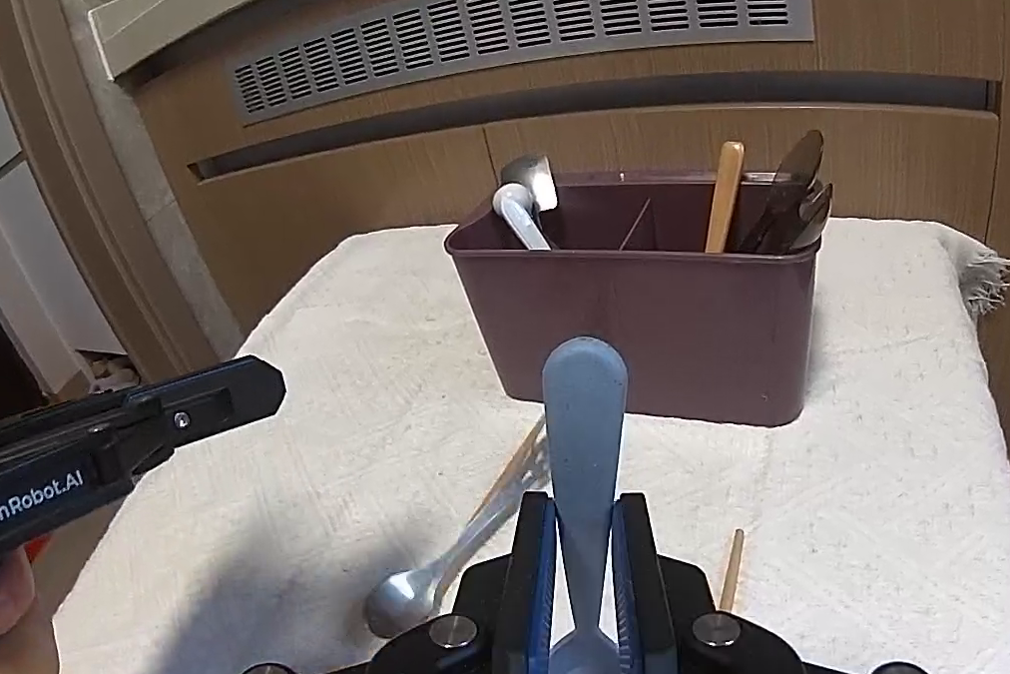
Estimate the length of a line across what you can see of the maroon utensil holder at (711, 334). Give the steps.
Physical span ≈ 17.6 cm
Edges: (459, 275), (811, 307)
Span in pixels = √((811 - 459)² + (307 - 275)²) = 353 px
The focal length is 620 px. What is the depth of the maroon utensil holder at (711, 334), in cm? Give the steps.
Distance = focal length · physical span / span in pixels = 620 · 17.6 / 353 = 30.9 cm
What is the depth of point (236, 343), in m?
0.826
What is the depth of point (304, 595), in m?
0.277
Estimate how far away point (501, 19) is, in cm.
44.6
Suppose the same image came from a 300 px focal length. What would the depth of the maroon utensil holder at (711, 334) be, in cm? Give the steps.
Distance = focal length · physical span / span in pixels = 300 · 17.6 / 353 = 15.0 cm
